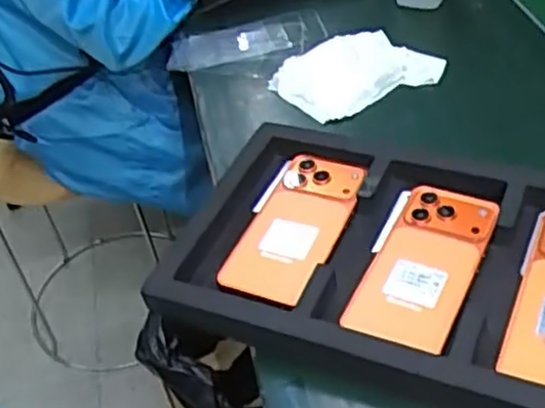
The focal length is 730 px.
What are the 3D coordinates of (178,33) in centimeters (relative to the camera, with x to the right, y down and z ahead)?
(-11.3, -20.5, 87.4)

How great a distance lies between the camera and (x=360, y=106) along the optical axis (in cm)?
74.0

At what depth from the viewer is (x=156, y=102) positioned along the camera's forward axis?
1077 millimetres

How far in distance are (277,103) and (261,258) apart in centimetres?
23.5

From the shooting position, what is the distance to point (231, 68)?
829 millimetres

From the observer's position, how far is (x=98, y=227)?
1.668m

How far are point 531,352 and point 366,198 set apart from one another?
18.8 centimetres

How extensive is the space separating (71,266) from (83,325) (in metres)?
0.212

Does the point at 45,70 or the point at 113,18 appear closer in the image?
the point at 113,18

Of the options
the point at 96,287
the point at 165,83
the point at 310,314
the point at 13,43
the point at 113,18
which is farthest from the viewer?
the point at 96,287

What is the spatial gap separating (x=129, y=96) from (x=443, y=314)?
0.687 metres

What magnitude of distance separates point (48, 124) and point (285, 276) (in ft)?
2.060

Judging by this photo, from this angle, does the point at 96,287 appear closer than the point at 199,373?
No

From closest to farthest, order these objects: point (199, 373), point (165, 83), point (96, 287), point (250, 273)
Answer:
point (250, 273) → point (199, 373) → point (165, 83) → point (96, 287)

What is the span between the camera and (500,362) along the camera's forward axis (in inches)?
18.83

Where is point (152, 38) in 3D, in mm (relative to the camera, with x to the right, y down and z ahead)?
(-145, -200, 881)

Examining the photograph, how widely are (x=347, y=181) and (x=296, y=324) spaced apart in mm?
161

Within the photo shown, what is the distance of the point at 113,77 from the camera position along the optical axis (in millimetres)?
1044

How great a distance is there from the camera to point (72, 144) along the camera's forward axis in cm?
108.2

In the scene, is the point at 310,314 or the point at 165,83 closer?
the point at 310,314

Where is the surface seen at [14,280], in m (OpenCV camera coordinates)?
(-0.585, 0.174, 1.662)

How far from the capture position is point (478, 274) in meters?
0.548

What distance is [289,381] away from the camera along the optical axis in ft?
1.764
